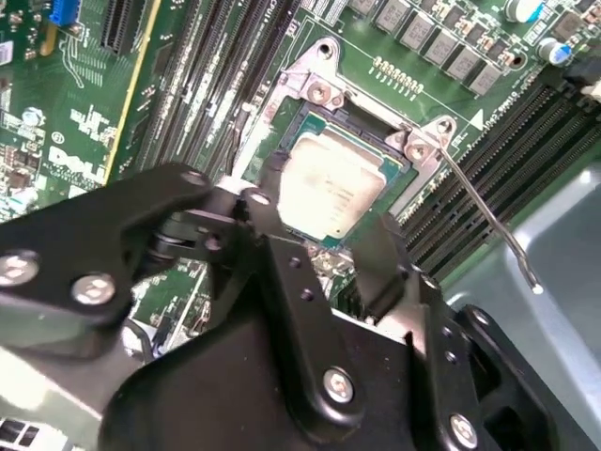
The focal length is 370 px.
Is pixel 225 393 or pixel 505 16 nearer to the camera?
pixel 225 393

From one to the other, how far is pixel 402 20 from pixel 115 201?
10.7 centimetres

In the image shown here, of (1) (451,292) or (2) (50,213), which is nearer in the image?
(2) (50,213)

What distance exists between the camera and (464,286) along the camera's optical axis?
0.189 metres

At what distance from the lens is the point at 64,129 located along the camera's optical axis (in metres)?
0.157

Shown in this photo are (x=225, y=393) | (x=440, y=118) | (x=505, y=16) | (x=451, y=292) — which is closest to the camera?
(x=225, y=393)

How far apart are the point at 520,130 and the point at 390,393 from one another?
4.81 inches

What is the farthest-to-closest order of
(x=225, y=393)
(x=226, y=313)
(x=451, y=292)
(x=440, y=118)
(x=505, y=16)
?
(x=451, y=292)
(x=440, y=118)
(x=505, y=16)
(x=226, y=313)
(x=225, y=393)

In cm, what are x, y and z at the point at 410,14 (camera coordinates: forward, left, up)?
(12.5, -3.8, 7.1)

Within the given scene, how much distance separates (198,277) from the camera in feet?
0.672

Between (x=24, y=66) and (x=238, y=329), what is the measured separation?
0.470 feet

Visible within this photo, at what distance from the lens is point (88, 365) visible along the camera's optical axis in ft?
0.198

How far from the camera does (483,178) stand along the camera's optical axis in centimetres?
15.7

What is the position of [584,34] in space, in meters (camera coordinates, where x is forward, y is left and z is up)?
(0.127, -0.098, 0.065)

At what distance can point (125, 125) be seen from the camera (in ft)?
0.403

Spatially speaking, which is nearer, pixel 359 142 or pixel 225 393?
pixel 225 393

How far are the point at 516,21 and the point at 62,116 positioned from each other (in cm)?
17.5

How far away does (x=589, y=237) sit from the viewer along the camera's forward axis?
0.484 ft

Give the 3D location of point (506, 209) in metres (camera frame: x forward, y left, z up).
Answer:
(0.165, -0.093, 0.006)

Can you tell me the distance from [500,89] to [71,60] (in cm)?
16.3

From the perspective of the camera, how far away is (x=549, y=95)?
0.137 meters

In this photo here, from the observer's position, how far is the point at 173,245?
10.1 cm

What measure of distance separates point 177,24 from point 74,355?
108 millimetres
